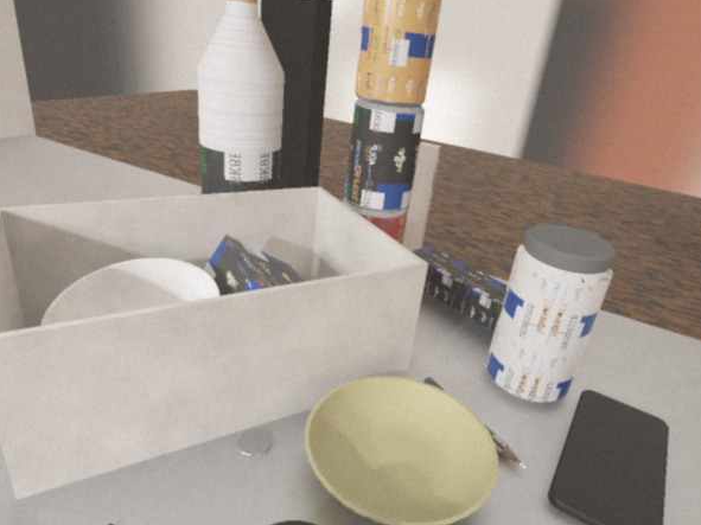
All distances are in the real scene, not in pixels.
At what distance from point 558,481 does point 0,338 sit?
369mm

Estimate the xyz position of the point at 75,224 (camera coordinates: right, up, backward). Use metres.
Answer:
(-0.245, 0.034, -0.445)

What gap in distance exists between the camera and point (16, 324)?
401 millimetres

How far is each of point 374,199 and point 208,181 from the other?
181mm

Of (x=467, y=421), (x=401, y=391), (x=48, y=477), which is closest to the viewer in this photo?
(x=48, y=477)

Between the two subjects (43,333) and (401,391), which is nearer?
(43,333)

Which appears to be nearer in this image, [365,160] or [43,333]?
[43,333]

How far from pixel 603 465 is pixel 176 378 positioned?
1.058ft

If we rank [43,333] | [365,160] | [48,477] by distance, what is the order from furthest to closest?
[365,160] → [48,477] → [43,333]

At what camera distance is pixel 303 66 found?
195.1 cm

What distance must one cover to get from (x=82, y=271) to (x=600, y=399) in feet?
1.611

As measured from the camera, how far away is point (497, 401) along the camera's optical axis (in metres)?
0.444

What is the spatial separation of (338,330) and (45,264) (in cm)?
27.4

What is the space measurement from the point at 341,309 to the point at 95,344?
0.547 feet

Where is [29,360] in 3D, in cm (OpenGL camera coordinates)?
(-17.9, -5.5, -28.0)

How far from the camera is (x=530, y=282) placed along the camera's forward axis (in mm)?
407

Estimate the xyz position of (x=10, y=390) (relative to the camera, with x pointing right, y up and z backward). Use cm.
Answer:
(-19.1, -7.2, -28.2)

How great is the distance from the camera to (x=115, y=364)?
1.007ft

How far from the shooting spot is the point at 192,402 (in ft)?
1.144

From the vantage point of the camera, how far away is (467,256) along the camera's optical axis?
2.439 meters

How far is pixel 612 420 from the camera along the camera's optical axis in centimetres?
42.5

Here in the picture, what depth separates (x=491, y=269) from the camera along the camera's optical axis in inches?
91.81
